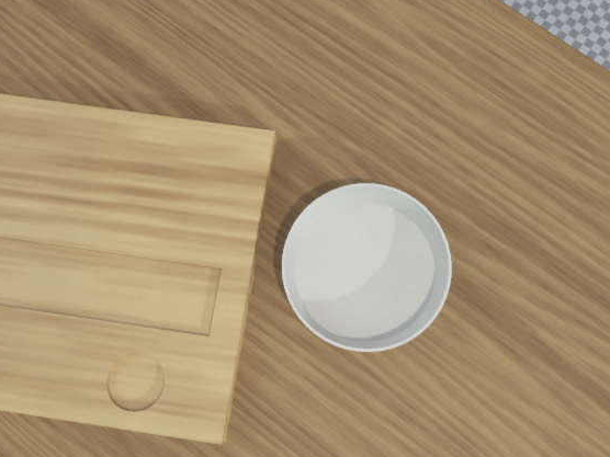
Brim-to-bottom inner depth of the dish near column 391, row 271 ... 1.5 centimeters
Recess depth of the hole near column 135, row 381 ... 0.3 centimeters
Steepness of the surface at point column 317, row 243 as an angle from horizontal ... 0 degrees
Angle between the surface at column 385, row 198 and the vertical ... 13 degrees
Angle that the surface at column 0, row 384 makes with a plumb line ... 90 degrees
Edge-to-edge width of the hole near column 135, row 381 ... 2.2 centimeters
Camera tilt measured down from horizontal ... 79 degrees
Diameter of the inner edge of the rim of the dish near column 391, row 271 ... 6.2 centimeters
